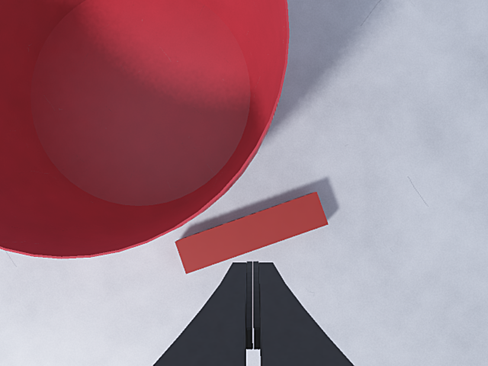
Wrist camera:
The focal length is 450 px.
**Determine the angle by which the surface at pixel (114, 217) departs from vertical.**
approx. 15°

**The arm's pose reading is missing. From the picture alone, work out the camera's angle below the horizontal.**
approx. 87°

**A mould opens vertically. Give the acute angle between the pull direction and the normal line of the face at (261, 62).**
approx. 75°

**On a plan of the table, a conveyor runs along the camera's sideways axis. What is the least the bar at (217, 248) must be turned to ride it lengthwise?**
approx. 19°

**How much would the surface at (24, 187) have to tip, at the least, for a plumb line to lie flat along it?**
approx. 11°

